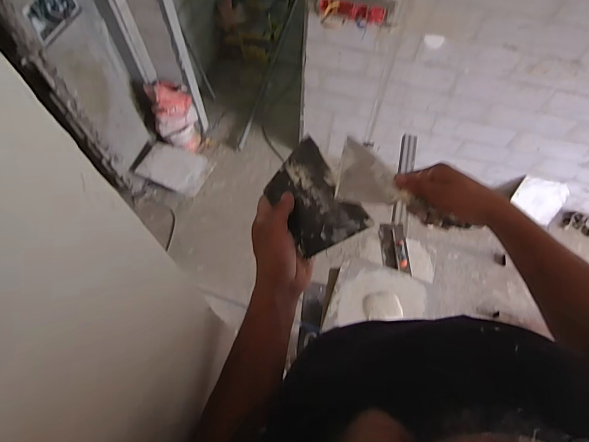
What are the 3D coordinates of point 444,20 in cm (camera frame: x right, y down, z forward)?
(88.1, -116.3, 195.8)

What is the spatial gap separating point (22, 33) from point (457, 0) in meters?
2.287

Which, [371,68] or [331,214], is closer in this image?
[331,214]

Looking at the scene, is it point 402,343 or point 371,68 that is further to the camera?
point 371,68

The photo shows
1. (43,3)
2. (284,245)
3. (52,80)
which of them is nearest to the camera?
(284,245)

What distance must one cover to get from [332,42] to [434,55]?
66.9 centimetres

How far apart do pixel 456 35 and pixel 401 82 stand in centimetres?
45.8

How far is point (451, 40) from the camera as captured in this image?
205.6 cm

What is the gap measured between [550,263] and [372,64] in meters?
2.285

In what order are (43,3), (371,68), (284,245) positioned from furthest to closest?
(371,68), (43,3), (284,245)

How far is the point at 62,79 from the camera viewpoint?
2116mm

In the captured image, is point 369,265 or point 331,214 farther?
point 369,265

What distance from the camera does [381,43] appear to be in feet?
7.179

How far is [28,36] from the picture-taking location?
1.865 m

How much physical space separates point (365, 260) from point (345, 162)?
126.4 centimetres

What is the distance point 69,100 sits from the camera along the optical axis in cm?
221.6

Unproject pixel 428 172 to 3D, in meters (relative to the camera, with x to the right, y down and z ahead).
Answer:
(0.178, -0.063, 0.454)

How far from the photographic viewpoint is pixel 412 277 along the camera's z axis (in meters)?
1.619

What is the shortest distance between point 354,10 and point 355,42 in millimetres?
227

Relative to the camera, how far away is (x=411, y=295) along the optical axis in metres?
1.580

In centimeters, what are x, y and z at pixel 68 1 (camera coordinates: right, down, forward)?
(-127.4, -124.4, 201.9)

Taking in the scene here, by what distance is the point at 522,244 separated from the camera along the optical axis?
418 mm

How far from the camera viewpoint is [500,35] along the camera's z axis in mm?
1968
